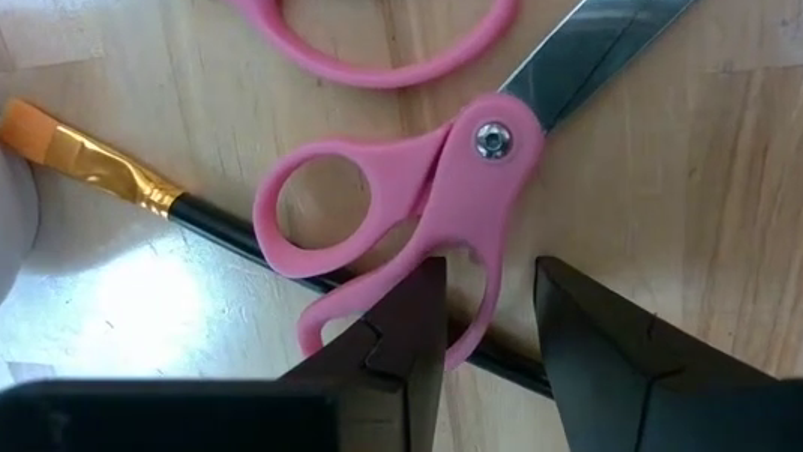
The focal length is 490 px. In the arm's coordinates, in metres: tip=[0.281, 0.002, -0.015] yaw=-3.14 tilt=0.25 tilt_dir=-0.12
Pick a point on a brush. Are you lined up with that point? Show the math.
Brush: at (56, 146)
Spot straight below the gripper: (493, 274)
Gap right in the image ≈ -0.117 m
Gap up in the image ≈ 0.024 m
Image right, in the arm's axes = (cos(yaw), sin(yaw)) = (cos(-3.14), sin(-3.14)) = (-1.000, -0.002)
Image up, in the arm's axes = (-sin(yaw), cos(yaw)) = (0.002, -1.000)
Move = gap right × image right + gap up × image up = -0.117 × (-1.000, -0.002) + 0.024 × (0.002, -1.000) = (0.117, -0.024) m
New position = tip + move = (0.281, 0.002) + (0.117, -0.024) = (0.398, -0.022) m
Distance to move = √(0.117² + (-0.024)²) = 0.119 m
Lined up (within 0.02 m)? 0.119 ≥ 0.02, so no
